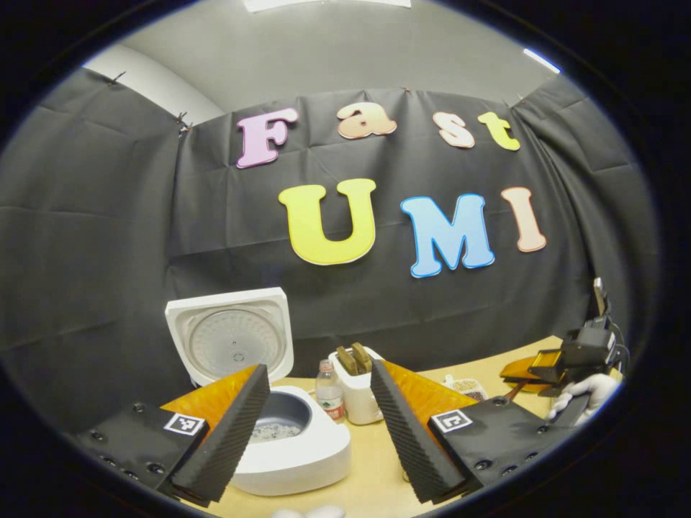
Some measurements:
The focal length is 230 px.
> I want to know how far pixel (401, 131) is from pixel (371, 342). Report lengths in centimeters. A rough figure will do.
~98 cm
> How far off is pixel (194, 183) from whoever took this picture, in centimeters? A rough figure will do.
~82 cm
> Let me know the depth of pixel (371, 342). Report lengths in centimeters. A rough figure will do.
~78 cm
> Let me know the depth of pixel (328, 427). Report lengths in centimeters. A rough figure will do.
~30 cm
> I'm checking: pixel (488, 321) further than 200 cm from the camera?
No
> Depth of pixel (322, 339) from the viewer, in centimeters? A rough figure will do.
~78 cm
